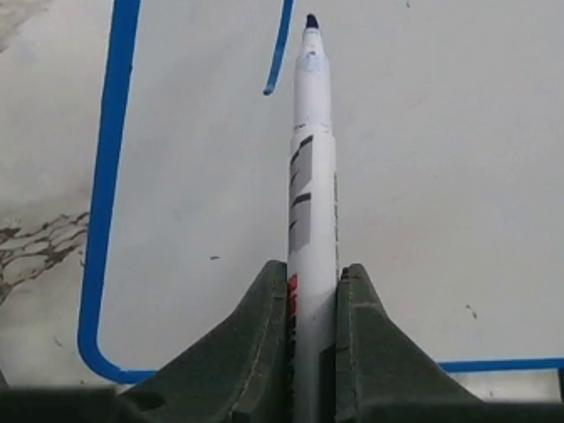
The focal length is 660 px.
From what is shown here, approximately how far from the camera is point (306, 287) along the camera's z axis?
122 millimetres

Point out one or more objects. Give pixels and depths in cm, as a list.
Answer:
- marker (311, 123): 13.9 cm

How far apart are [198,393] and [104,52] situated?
0.23 meters

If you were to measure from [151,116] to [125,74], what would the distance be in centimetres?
1.4

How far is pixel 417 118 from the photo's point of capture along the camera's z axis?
0.655 feet

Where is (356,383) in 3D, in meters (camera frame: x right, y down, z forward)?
(0.009, 0.021, 0.082)

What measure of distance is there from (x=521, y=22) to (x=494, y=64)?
0.01 m

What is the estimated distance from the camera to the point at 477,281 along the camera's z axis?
0.24 m

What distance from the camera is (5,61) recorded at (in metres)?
0.26

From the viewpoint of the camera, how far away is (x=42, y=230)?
251 mm

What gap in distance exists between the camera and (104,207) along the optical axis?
0.19 metres

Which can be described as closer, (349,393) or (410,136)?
(349,393)

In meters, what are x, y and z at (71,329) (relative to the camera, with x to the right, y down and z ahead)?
(-0.075, 0.043, 0.246)

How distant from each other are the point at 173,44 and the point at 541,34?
0.362ft

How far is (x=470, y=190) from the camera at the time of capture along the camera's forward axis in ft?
0.72

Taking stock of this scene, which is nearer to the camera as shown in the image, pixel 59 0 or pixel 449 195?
pixel 449 195

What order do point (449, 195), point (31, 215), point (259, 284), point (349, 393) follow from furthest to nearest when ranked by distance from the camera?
point (31, 215) → point (449, 195) → point (259, 284) → point (349, 393)

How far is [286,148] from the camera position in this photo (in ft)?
0.64
